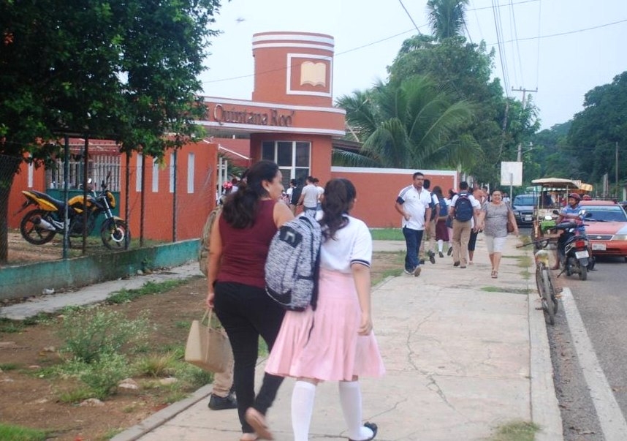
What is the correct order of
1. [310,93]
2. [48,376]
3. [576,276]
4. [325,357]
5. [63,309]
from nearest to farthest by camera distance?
[325,357]
[48,376]
[63,309]
[576,276]
[310,93]

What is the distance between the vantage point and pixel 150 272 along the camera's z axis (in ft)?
50.6

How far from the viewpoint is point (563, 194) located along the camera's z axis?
125 ft

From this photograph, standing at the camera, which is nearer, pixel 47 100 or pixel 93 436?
pixel 93 436

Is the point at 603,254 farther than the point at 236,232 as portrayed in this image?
Yes

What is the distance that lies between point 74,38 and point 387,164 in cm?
2520

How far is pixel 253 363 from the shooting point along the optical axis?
18.2 ft

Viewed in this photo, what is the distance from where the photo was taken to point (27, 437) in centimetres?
541

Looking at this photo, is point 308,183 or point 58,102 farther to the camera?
point 308,183

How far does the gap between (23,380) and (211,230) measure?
2.27 m

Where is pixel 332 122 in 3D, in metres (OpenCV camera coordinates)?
(0.73, -3.67, 31.67)

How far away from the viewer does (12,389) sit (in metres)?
6.91

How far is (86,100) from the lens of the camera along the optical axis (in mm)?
12164

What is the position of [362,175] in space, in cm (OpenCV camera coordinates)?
(202, -186, 3462)

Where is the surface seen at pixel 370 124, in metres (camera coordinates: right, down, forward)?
(2.46, -4.11, 36.25)

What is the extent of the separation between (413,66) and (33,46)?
35.1m

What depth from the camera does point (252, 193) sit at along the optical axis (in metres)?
5.43

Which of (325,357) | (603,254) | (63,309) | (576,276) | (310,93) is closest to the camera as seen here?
(325,357)

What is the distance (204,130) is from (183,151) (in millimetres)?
5902

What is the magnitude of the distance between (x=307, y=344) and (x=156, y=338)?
4.64 metres

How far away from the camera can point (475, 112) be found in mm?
42062

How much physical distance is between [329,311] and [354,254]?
376 millimetres

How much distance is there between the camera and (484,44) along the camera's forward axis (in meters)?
51.3
